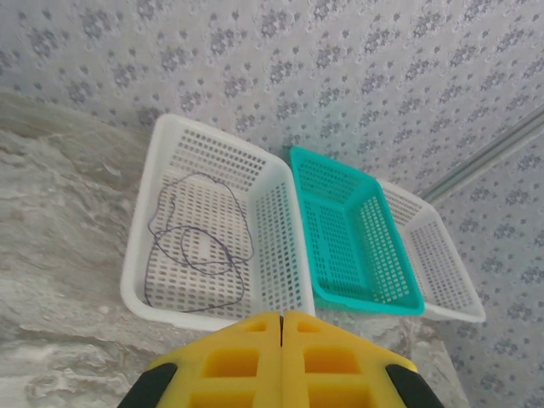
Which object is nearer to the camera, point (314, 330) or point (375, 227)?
point (314, 330)

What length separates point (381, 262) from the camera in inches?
28.36

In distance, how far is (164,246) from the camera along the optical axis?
0.51m

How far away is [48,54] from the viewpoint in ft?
1.68

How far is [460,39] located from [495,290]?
22.39 inches

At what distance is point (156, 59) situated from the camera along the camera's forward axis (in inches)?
21.36

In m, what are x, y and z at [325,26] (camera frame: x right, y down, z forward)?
(0.082, -0.292, 0.543)

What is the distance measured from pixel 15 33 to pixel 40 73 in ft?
0.21

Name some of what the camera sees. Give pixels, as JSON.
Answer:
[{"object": "dark wire", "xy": [200, 246]}]

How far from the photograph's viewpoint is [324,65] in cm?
59.9

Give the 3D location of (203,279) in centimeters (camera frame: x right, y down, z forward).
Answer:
(-11.3, 11.7, 52.1)

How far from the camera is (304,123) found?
698 millimetres

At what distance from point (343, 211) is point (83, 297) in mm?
606

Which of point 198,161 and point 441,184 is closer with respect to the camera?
point 198,161

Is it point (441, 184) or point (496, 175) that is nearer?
point (496, 175)

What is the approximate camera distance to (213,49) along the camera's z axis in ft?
1.79

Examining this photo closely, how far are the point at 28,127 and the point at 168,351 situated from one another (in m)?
0.40

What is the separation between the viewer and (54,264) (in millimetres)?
420
